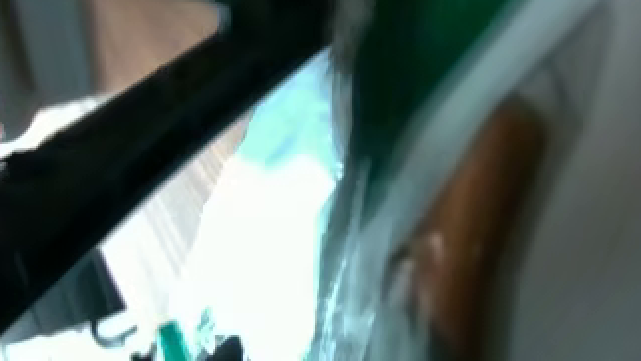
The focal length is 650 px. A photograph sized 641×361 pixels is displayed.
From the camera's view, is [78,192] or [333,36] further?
[333,36]

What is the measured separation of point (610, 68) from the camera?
6.7cm

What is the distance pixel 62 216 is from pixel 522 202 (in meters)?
0.058

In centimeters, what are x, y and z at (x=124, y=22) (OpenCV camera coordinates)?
(-7.2, -5.8, 24.2)

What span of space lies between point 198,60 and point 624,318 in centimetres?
7.3

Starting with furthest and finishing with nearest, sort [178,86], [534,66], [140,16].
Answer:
1. [140,16]
2. [178,86]
3. [534,66]

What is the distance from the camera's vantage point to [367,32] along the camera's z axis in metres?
0.101

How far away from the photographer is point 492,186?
8.6 cm

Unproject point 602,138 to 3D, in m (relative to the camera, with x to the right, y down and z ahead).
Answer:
(0.032, -0.005, 0.071)

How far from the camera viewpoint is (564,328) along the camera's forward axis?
84 mm

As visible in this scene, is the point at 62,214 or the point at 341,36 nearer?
the point at 62,214

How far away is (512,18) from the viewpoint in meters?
0.077

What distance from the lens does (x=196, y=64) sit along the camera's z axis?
10.5 centimetres

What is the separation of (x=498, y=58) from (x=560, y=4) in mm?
12

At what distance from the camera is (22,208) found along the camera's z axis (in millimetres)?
86

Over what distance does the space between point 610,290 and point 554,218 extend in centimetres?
1.1

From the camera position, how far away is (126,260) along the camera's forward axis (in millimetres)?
388

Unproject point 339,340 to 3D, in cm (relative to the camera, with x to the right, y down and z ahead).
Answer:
(0.4, 2.9, 12.0)

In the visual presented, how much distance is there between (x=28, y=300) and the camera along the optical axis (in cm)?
8.2

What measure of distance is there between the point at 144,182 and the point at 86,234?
0.010 metres

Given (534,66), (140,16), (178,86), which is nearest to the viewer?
(534,66)
